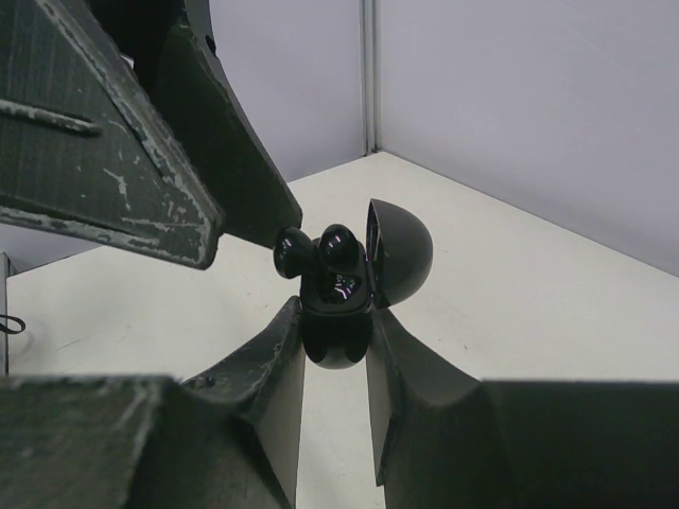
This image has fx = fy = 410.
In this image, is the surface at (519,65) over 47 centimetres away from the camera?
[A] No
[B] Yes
B
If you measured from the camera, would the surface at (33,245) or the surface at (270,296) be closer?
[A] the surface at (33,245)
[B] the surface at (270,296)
B
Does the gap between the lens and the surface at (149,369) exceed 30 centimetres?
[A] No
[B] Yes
B
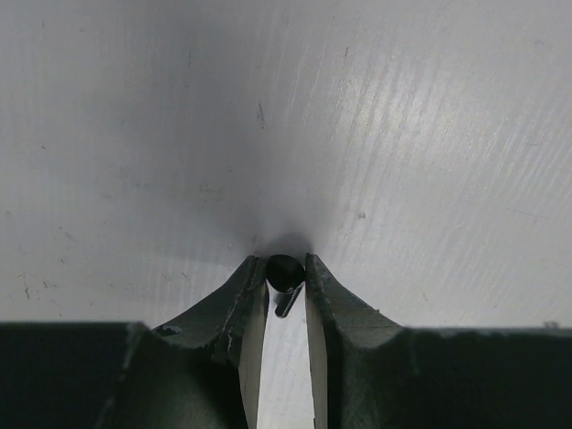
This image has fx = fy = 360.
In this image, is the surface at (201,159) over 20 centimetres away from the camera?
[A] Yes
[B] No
B
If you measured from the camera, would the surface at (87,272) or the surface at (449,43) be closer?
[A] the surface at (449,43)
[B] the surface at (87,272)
A
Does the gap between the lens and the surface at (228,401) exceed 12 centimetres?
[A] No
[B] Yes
A
